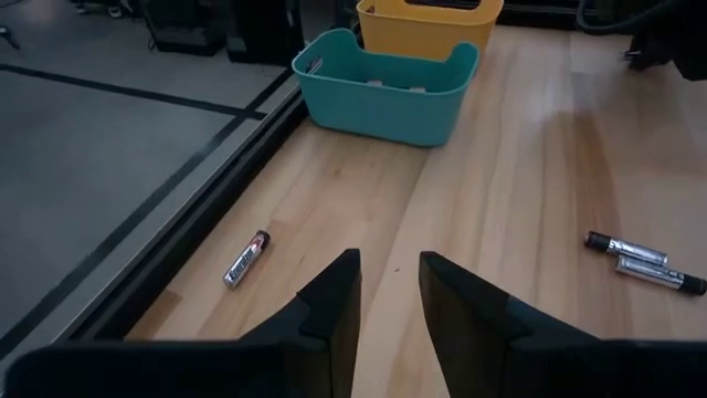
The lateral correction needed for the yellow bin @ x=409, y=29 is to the right.
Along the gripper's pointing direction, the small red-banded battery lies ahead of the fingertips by 120 mm.
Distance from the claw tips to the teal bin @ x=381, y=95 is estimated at 203 mm.
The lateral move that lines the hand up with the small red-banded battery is 78 mm left.
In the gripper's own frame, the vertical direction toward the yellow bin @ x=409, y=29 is up.
